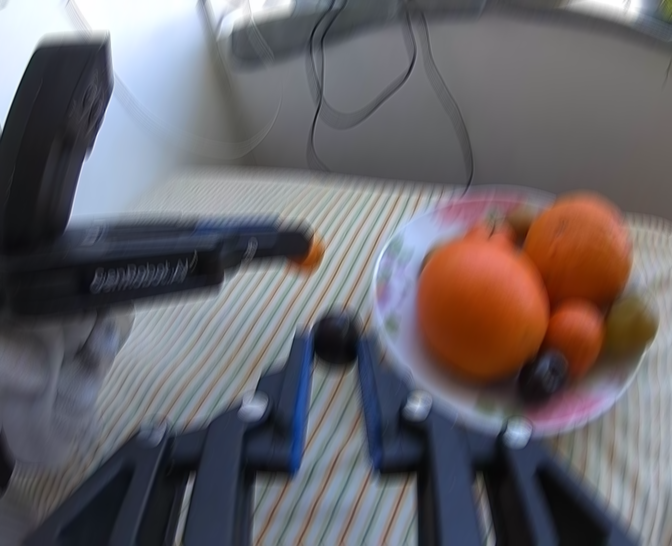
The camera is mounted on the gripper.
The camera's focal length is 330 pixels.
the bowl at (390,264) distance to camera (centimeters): 20.0
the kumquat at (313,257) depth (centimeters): 17.2
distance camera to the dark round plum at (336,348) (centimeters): 11.9
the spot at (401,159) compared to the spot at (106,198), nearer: spot at (106,198)
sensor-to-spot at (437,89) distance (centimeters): 38.5
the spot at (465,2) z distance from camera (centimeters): 27.8
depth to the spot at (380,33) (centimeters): 35.3
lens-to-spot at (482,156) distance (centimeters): 42.6
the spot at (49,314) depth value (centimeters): 6.8
